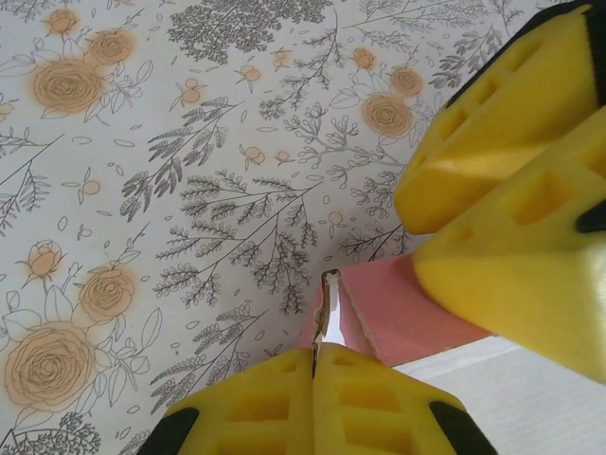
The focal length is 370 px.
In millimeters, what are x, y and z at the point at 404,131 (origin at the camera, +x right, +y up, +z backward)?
(74, 72, -275)

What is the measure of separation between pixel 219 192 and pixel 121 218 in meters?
0.058

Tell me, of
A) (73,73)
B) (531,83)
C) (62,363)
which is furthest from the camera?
(73,73)

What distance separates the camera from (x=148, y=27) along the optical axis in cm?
26.8

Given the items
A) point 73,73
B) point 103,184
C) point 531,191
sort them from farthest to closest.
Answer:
point 73,73 → point 103,184 → point 531,191

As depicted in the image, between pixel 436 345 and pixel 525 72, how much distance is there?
2.73 inches

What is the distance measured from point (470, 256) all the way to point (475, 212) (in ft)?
0.034

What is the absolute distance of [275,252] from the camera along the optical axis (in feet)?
0.730

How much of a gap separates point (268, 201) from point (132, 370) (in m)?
0.120

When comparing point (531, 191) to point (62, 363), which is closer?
point (531, 191)

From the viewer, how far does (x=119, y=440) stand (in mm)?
175

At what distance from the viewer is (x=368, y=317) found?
0.087 meters

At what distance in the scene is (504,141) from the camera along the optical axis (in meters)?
0.097

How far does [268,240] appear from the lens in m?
0.225

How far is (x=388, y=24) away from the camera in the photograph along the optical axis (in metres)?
0.316

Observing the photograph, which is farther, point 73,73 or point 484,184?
point 73,73

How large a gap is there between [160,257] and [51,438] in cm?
9.7

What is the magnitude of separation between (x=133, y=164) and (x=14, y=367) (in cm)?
12.3

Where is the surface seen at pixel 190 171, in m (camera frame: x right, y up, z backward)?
(-0.073, 0.036, -0.232)

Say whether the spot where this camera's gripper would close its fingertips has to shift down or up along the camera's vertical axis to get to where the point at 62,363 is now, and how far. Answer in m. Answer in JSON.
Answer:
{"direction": "down", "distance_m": 0.033}

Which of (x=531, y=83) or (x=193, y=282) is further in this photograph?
(x=193, y=282)

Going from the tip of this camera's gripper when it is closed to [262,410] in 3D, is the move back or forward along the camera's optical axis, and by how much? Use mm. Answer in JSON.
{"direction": "back", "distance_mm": 21}

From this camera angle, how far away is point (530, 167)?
0.068 metres

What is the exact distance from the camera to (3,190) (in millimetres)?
207

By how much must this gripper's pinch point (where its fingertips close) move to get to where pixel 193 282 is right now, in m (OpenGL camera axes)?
(-0.065, 0.004, -0.114)

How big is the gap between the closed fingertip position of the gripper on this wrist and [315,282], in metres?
0.127

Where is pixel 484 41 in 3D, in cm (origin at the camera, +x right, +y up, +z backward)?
(16.1, 16.9, -33.0)
